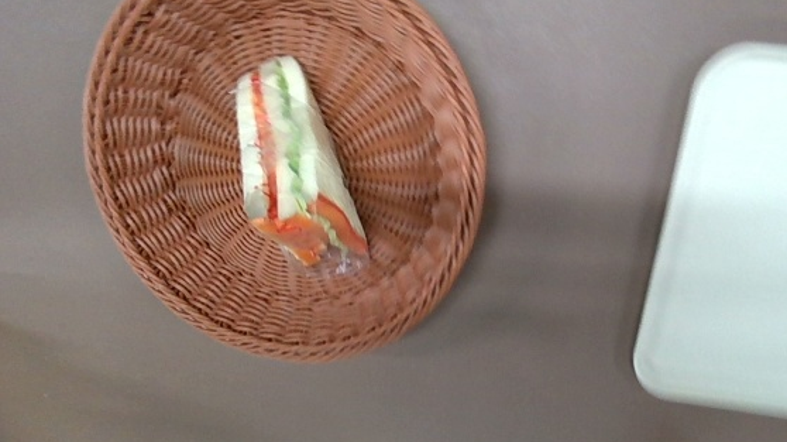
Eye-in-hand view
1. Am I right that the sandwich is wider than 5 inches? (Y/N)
N
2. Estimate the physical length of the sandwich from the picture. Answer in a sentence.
That's around 6.0 inches.
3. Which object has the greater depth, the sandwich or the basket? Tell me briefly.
Probably the basket.
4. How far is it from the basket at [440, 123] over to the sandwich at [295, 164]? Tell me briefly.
Close to 4.4 inches.
